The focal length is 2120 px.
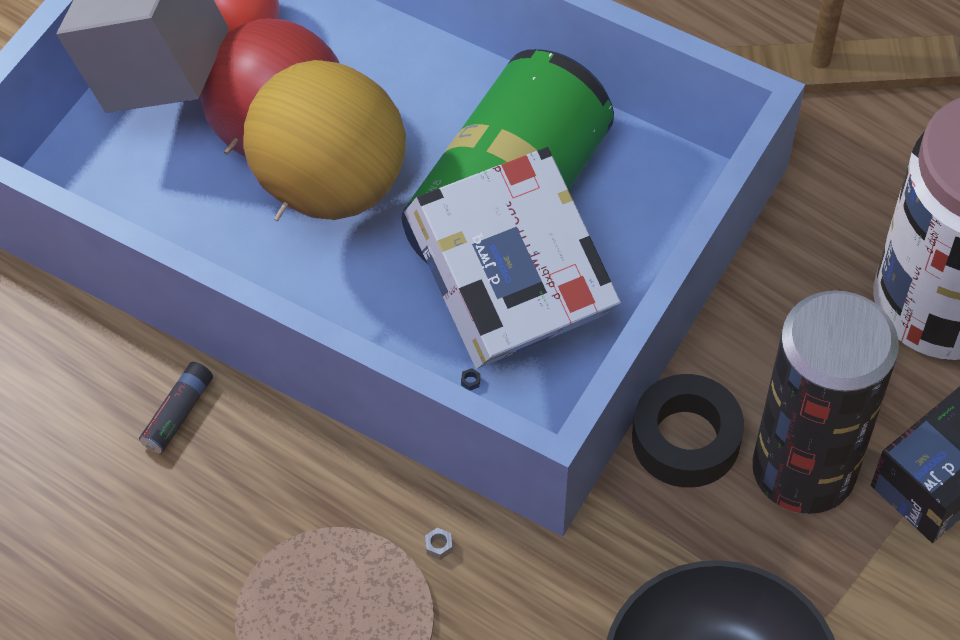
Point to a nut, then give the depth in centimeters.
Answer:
(470,374), 110.2 centimeters

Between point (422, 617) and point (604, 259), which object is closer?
point (422, 617)

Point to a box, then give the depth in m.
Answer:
(511, 257), 1.048 m

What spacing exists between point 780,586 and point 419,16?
16.14 inches

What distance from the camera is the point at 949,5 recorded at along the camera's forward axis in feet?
4.058

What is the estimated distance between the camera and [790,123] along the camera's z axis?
44.24 inches

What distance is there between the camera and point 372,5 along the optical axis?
1.234 m

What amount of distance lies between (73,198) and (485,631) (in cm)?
30.1

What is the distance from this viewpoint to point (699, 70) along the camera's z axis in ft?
3.702

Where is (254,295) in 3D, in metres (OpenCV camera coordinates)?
(-0.111, -0.012, 1.045)

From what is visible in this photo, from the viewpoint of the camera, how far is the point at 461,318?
104.9 cm

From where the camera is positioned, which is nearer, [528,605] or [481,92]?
[528,605]

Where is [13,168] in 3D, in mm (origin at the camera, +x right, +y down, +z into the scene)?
(-239, -77, 1085)

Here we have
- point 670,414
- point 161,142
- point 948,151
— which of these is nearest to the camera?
point 948,151

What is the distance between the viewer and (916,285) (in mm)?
1066

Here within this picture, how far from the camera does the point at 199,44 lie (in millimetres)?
1113

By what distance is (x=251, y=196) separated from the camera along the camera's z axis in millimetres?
1163

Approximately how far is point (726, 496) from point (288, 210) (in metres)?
0.287

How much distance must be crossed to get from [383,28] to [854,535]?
40.3 centimetres
